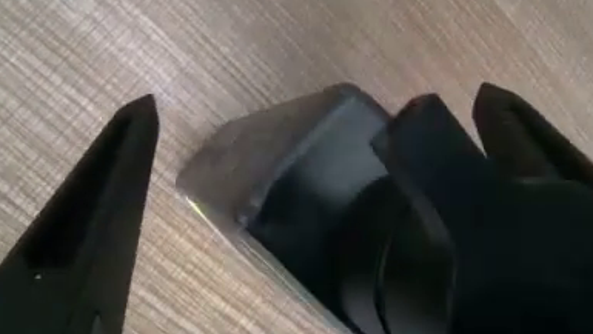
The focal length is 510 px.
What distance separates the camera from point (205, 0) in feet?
0.559

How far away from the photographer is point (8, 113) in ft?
0.496

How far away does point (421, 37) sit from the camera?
0.672ft

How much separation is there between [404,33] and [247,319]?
0.421 ft

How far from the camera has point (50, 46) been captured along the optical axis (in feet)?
0.505

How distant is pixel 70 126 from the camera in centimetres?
15.8

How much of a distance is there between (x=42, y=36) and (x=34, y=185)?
0.048m

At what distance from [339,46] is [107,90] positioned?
0.289ft

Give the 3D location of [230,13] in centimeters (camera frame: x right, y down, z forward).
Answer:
(-2.4, -5.6, 17.4)

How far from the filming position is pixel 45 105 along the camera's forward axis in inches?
6.11

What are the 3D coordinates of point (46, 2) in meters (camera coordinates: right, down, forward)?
(-0.081, -0.053, 0.152)

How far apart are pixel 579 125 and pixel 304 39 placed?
0.148 metres

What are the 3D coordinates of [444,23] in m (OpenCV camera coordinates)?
(0.061, -0.061, 0.208)

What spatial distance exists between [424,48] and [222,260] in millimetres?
118

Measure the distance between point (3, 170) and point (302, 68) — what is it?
0.108 m

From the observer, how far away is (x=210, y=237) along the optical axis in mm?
179

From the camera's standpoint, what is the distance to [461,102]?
216 mm

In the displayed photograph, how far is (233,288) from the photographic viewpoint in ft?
0.605
